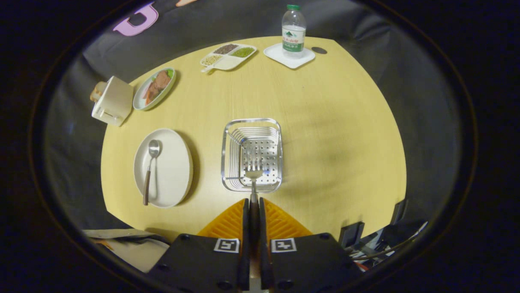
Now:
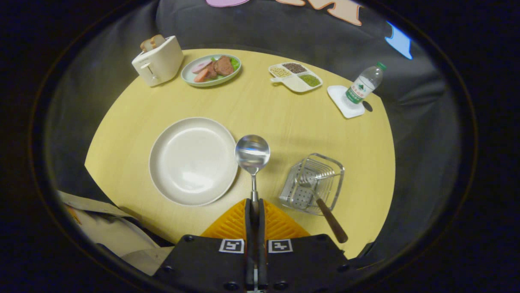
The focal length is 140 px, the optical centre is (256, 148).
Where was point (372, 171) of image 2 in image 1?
[355, 114]
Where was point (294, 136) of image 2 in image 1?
[238, 111]
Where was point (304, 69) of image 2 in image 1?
[235, 46]
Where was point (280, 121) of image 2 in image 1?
[221, 103]
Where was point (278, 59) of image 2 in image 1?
[210, 49]
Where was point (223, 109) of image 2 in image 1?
[172, 116]
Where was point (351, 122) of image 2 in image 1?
[302, 70]
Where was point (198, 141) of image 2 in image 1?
[162, 152]
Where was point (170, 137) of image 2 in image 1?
[143, 158]
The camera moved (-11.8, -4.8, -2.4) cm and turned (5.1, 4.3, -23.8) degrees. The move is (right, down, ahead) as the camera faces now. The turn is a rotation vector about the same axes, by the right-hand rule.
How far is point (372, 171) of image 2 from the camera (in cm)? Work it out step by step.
Match in image 1: (355, 114)
Lens distortion: too large to triangulate
Depth by eye ≈ 30.7 cm
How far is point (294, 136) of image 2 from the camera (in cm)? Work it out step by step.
Match in image 1: (238, 111)
Lens distortion: too large to triangulate
Depth by eye ≈ 33.7 cm
